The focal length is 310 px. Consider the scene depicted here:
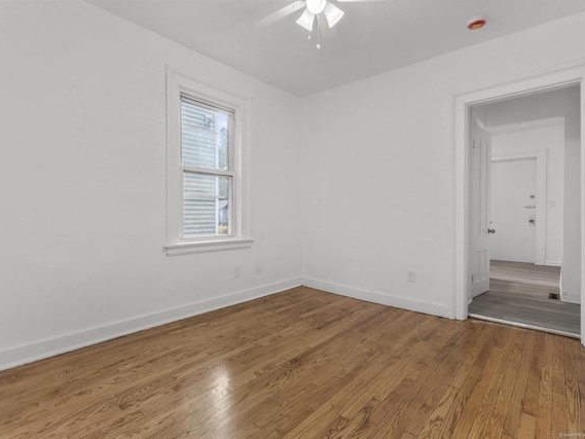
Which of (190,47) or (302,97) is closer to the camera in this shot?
(190,47)

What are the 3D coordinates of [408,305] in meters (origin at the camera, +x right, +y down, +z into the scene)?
(1.27, 0.94, 3.46)

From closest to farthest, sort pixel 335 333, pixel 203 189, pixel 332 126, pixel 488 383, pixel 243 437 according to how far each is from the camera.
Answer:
pixel 243 437 → pixel 488 383 → pixel 335 333 → pixel 203 189 → pixel 332 126

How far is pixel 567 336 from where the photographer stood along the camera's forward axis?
271cm

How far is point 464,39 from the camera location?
2.95 metres

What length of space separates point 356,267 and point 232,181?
185 cm

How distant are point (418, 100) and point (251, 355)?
119 inches

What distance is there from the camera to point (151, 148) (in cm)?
286

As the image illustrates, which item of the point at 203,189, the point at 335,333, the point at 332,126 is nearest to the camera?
the point at 335,333

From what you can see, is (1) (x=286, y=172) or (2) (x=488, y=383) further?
(1) (x=286, y=172)

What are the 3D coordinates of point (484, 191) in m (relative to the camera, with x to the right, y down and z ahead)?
(2.43, -0.35, 4.05)

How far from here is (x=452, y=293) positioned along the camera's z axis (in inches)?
125

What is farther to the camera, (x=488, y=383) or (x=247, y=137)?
(x=247, y=137)

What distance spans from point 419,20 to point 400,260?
232cm

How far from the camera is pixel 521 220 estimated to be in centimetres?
661

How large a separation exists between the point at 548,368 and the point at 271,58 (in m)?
3.55

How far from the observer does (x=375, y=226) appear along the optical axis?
3.76 metres

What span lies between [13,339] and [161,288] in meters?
1.09

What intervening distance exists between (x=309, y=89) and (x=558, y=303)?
391 cm

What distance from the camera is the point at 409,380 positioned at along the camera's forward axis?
6.63 ft

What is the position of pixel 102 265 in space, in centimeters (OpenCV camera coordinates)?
(-158, 38, 256)

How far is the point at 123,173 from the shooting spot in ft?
8.78

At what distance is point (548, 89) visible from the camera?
276cm
